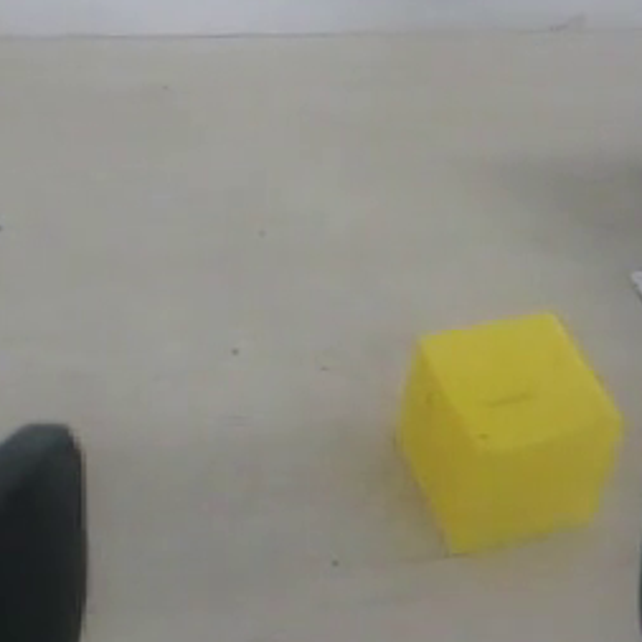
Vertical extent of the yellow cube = 6.4 cm
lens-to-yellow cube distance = 44.0 cm
